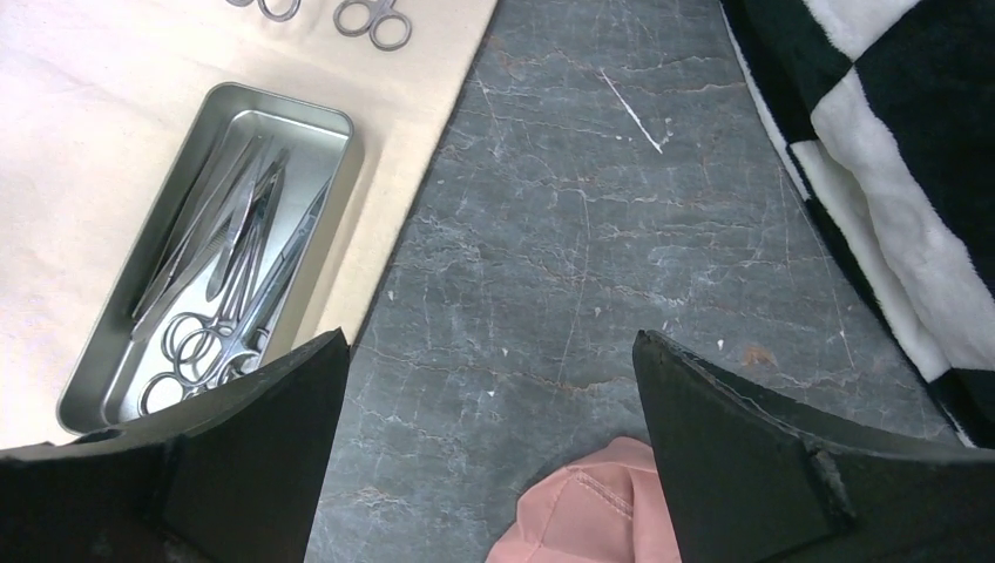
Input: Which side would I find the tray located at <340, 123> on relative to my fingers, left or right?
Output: left
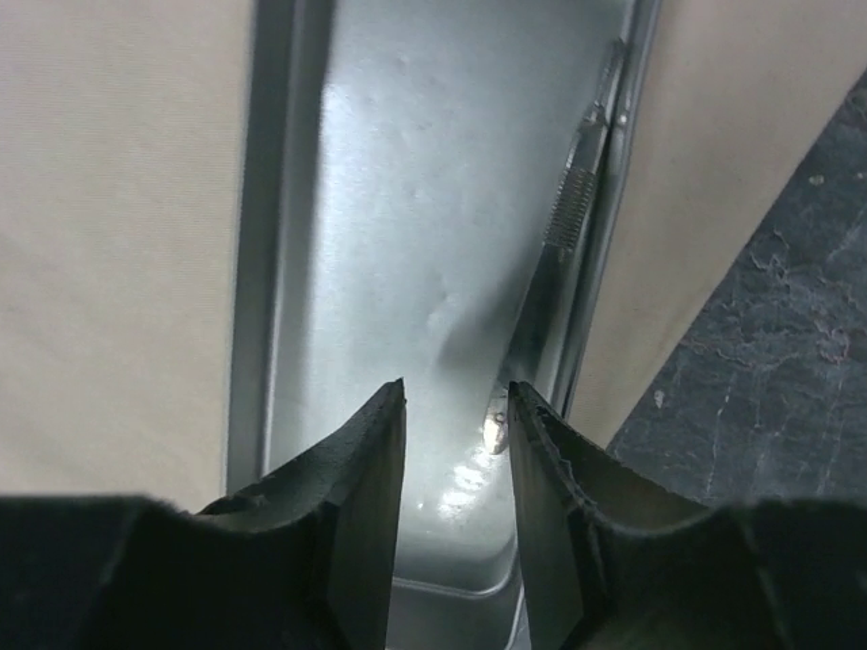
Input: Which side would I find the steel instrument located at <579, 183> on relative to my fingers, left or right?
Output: right
